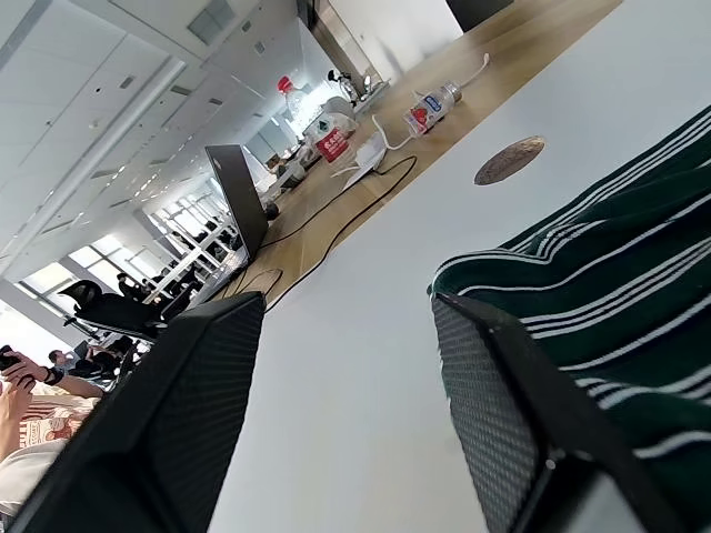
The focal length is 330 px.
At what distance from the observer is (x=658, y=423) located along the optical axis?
94 millimetres

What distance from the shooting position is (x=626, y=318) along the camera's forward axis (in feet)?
0.398

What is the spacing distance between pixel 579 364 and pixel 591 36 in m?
0.390

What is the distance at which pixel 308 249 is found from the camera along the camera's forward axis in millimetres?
543

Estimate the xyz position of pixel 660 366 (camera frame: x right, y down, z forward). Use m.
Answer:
(0.096, 0.026, 0.105)

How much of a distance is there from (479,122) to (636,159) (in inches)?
10.45

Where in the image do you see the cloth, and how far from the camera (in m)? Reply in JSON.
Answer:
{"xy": [623, 267], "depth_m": 0.136}

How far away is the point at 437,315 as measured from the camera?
3.87 inches

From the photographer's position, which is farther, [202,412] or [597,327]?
[597,327]

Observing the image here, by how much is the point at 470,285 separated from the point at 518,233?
0.169 ft

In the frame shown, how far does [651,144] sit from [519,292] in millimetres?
110

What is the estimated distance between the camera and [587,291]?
139 millimetres

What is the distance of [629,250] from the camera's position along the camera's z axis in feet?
0.459

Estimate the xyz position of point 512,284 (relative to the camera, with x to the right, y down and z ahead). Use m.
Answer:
(0.077, 0.000, 0.166)

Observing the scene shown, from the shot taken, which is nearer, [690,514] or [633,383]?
[690,514]

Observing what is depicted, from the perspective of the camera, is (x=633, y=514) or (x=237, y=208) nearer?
(x=633, y=514)

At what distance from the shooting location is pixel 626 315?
4.80 inches

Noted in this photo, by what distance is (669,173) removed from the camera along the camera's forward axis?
0.507 feet
